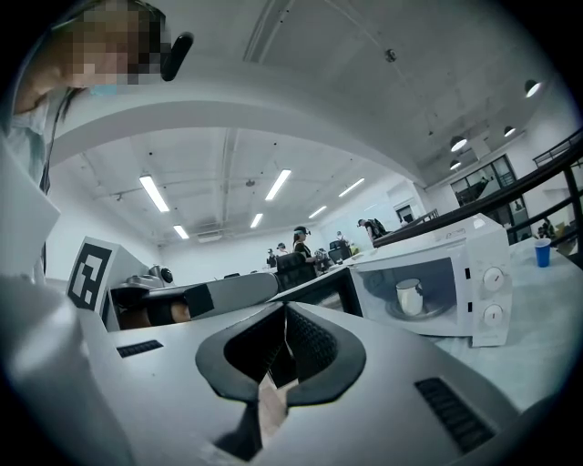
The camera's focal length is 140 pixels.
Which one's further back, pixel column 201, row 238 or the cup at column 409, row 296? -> pixel column 201, row 238
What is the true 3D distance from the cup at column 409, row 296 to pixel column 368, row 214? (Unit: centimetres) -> approx. 532.2 cm
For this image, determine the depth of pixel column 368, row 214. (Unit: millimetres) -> approx. 4822 mm
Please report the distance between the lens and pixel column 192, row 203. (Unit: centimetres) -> approx. 345.8 cm
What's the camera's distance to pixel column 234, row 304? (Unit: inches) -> approx. 3.3 in
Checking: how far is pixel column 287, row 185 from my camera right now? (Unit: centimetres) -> approx. 434.3 cm
